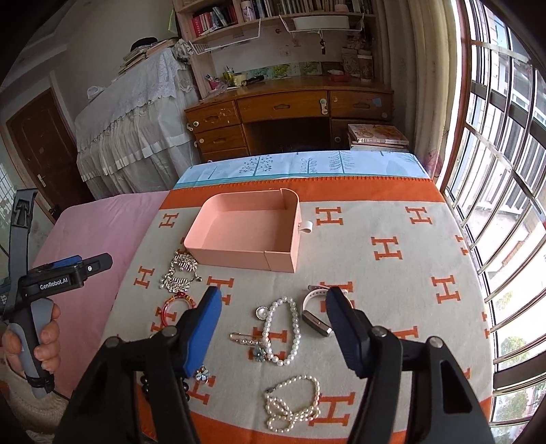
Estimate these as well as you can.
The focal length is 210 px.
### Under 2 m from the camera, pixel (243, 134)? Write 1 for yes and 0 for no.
1

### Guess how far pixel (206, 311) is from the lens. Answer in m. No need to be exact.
0.09 m

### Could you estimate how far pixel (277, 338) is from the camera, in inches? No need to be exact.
10 in

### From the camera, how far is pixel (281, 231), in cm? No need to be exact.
35 cm

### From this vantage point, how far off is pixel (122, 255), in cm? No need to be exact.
59 cm

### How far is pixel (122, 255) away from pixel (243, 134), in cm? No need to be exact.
93 cm

